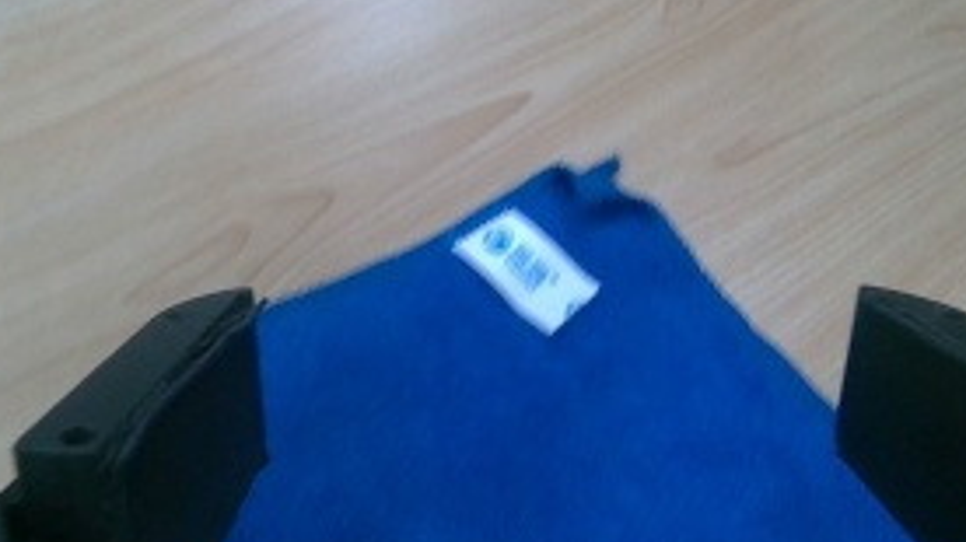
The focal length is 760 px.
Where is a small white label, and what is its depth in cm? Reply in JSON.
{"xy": [526, 267], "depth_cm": 20.2}
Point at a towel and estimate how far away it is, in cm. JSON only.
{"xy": [551, 480], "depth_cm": 18.0}
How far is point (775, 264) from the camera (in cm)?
22.1
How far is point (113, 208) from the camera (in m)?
0.205
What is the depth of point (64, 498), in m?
0.065
